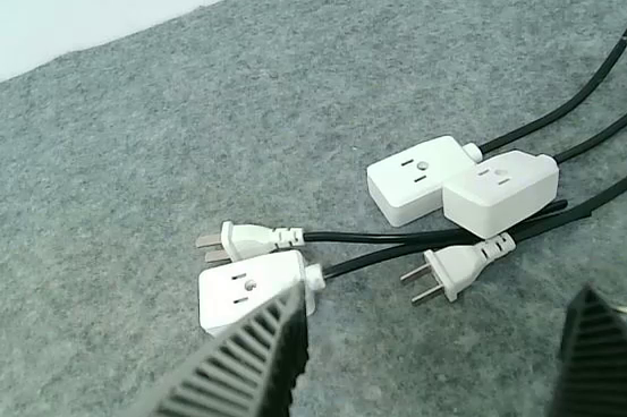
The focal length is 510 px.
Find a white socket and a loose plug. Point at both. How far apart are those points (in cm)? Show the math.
White socket: pixel (252, 291), depth ≈ 22.4 cm
Loose plug: pixel (454, 267), depth ≈ 22.1 cm
Difference in the image plane ≈ 8.8 cm
Depth difference = 22.4 - 22.1 = 0.3 cm
Total distance = sqrt(difference in the image plane^2 + depth difference^2) = sqrt(8.8^2 + 0.3^2) = 8.8 cm
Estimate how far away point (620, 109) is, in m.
0.265
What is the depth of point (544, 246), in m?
0.231
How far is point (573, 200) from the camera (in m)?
0.242
